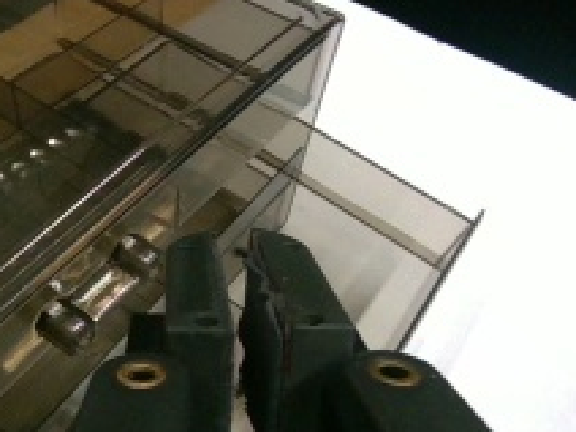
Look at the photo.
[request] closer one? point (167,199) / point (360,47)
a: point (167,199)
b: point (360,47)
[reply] a: point (167,199)
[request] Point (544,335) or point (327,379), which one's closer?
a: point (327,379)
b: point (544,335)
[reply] a: point (327,379)
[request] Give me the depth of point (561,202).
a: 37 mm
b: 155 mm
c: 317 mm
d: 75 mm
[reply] c: 317 mm
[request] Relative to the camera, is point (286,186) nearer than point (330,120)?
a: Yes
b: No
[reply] a: Yes
